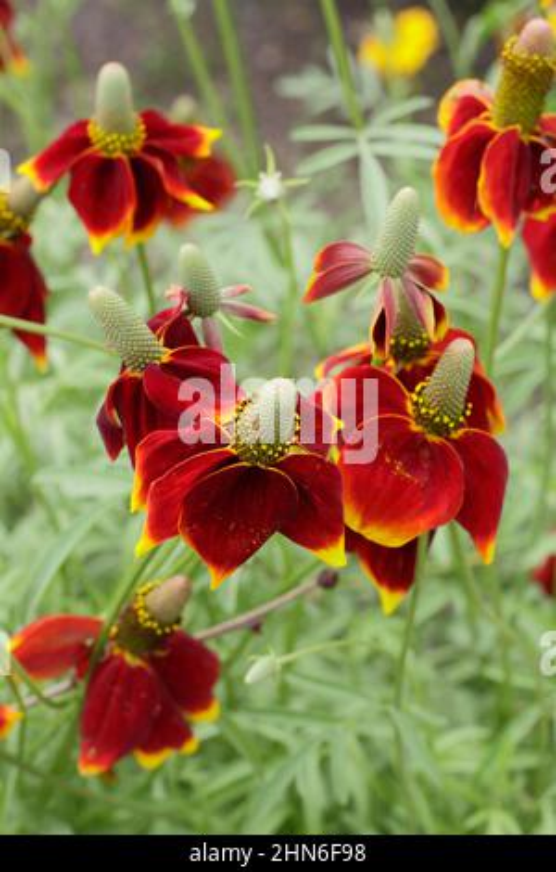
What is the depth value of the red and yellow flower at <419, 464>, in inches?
About 13.9 inches.
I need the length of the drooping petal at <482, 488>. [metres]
About 0.025 metres.
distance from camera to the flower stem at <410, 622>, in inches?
About 15.4 inches.
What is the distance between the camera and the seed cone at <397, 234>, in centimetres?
About 35.1 centimetres.
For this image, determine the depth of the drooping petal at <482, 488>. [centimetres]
About 35.7 centimetres.
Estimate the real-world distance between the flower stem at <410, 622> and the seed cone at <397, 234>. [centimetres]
About 8.5 centimetres.
